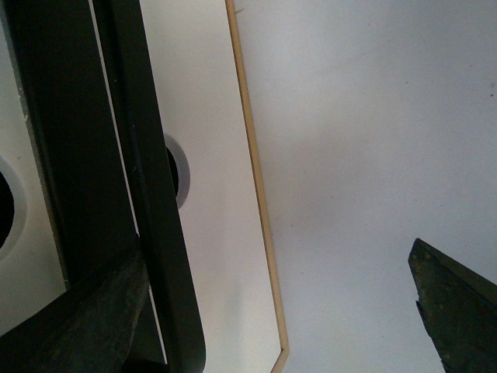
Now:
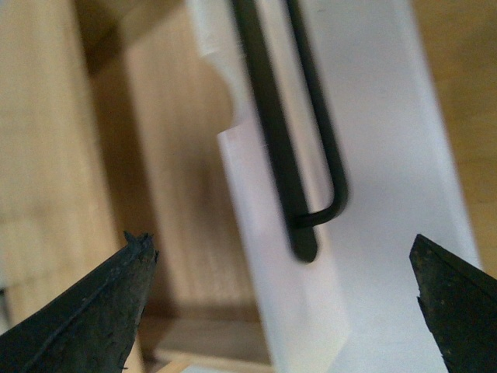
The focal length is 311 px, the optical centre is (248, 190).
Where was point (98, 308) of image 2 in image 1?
on the gripper
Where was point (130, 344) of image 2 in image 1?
on the gripper
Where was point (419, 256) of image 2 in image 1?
on the gripper
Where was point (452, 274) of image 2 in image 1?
on the gripper
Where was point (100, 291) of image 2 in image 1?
on the gripper
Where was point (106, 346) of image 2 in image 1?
on the gripper
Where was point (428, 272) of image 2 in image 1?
on the gripper
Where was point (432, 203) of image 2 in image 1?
out of view
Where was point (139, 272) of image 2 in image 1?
on the gripper
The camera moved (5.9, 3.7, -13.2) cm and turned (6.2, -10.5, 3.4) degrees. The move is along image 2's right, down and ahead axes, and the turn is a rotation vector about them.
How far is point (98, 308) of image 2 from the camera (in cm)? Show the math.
In image 1: it moves with the camera, so can't triangulate
Estimated depth ~ 7.2 cm
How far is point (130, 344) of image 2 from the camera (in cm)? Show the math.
In image 1: it moves with the camera, so can't triangulate
Estimated depth ~ 8.7 cm
